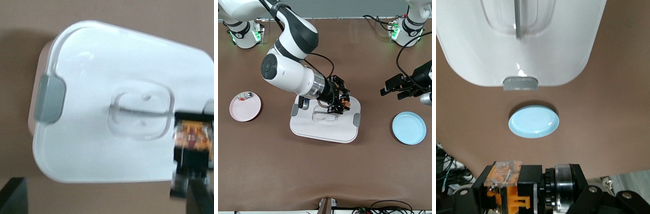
Ranking the point at 117,90 and the point at 189,102 by distance from the camera, which comes out farther?
the point at 189,102
Ranking the box @ 107,68 and the point at 151,2 by distance from the camera, which comes out farther?
the point at 151,2
Ranking the point at 107,31 and the point at 11,12 by distance from the camera, which comes out farther?
the point at 11,12
Ranking the point at 145,15 and the point at 169,118 by distance from the camera, which comes out farther?
the point at 145,15
how far the box @ 107,68 from the point at 189,102
18 centimeters
